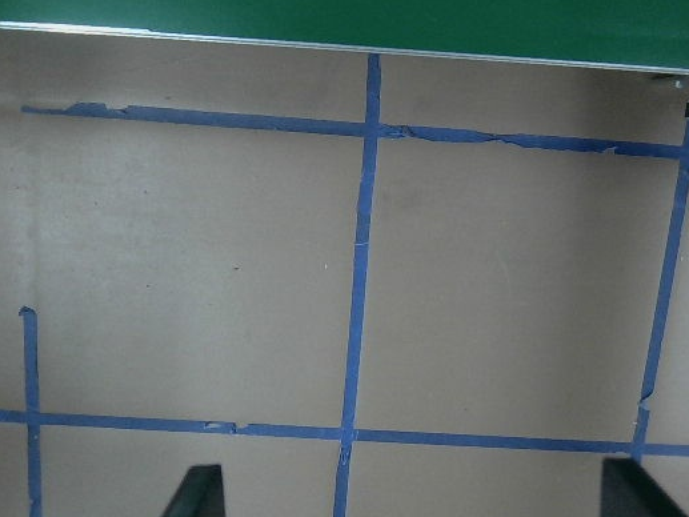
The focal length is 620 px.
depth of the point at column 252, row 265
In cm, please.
47.2
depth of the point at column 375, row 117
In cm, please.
44.9
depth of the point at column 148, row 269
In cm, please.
47.2
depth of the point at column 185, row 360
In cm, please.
48.7
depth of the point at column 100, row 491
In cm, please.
50.9
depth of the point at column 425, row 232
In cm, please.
46.7
